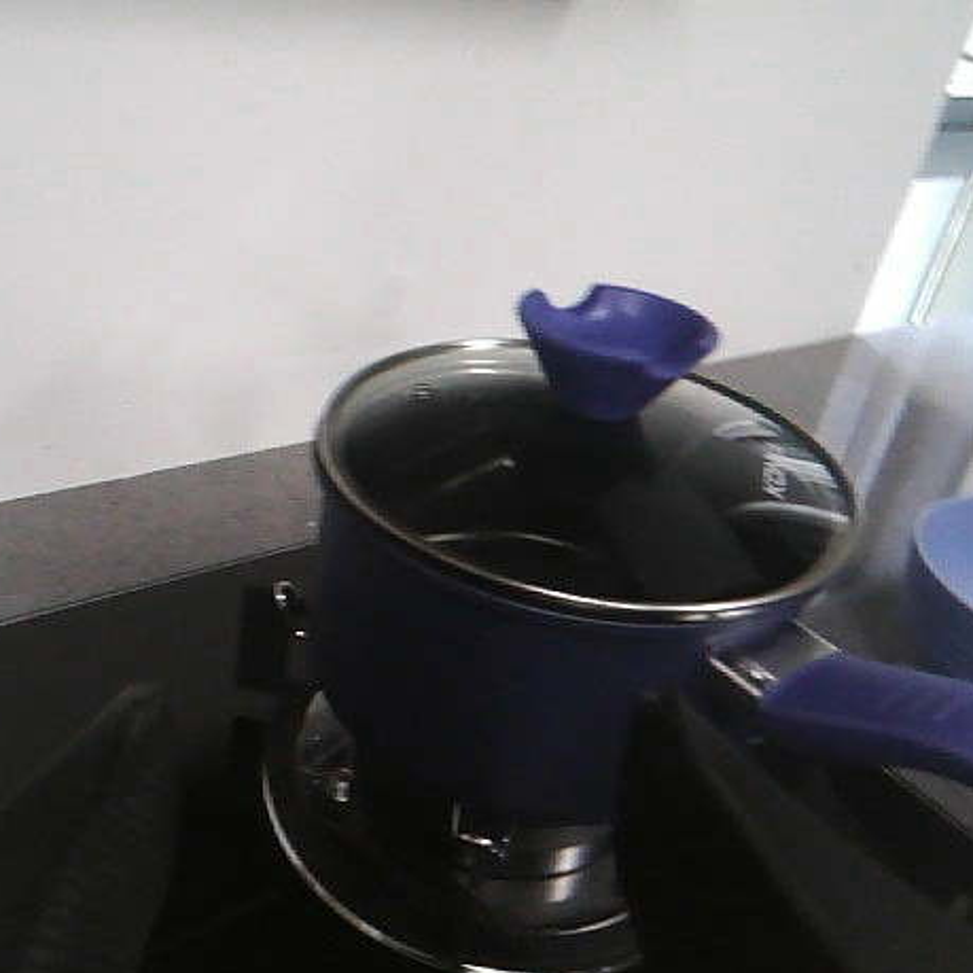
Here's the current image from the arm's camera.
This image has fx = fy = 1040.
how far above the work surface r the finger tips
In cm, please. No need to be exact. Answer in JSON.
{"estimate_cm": 22}
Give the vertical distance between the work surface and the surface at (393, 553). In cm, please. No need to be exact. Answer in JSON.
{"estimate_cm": 15}
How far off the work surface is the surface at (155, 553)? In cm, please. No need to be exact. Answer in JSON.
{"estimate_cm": 0}
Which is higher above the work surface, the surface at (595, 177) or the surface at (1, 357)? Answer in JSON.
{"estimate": "surface at (595, 177)"}
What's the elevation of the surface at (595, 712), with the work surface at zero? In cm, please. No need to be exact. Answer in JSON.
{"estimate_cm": 12}
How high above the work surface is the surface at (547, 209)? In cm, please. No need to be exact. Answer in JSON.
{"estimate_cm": 13}
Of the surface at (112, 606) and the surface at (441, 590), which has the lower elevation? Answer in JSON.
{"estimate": "surface at (112, 606)"}
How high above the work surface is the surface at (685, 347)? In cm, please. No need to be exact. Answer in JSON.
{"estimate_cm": 19}
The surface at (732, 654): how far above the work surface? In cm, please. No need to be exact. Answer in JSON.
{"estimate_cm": 14}
